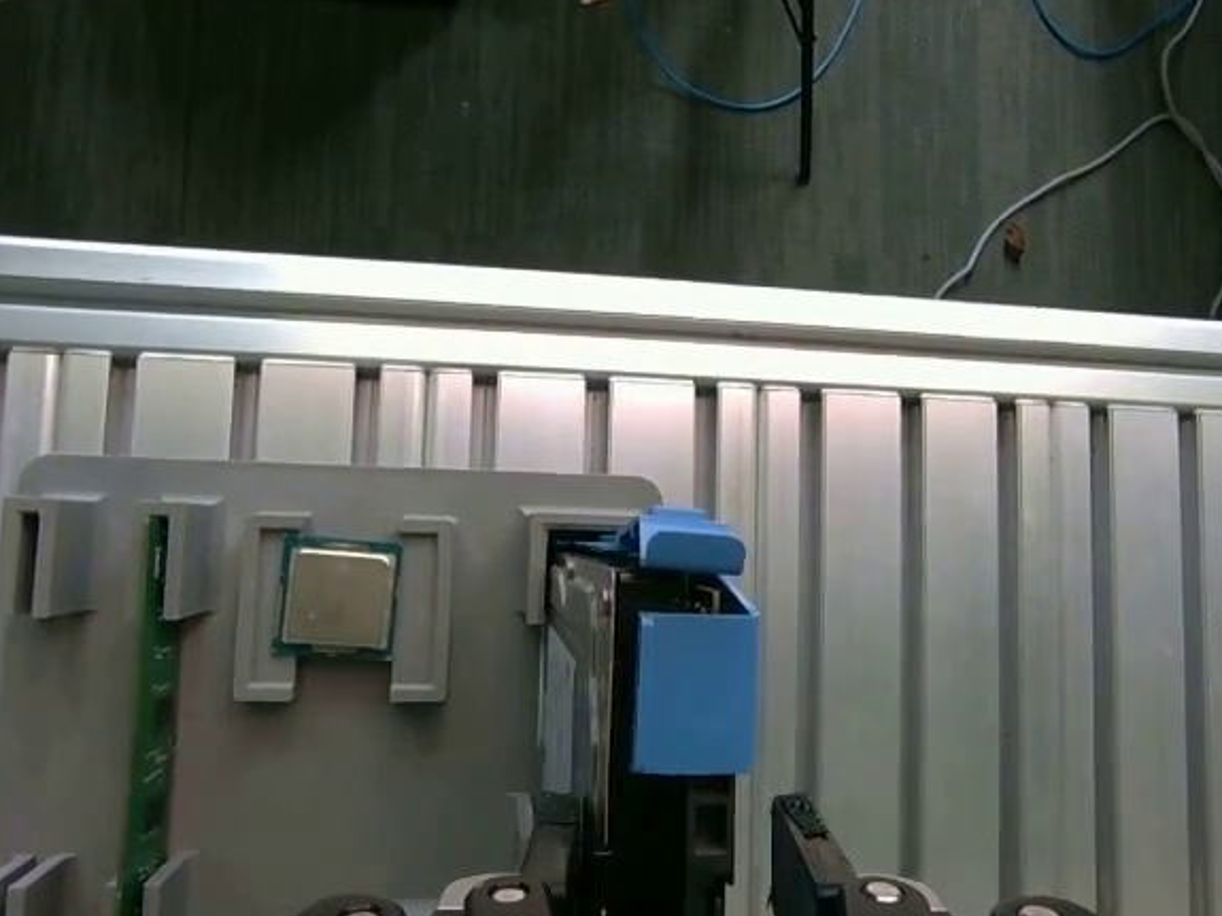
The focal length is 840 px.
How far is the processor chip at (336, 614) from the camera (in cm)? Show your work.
Real size ≈ 3.6 cm
Edge pixels: (334, 655), (342, 540)
Apparent size = √((342 - 334)² + (655 - 540)²) = 115 px
Depth = focal length · real size / apparent size = 840 · 3.6 / 115 = 26.3 cm
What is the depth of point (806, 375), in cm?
31.1
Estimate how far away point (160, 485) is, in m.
0.27
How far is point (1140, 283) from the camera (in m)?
1.28
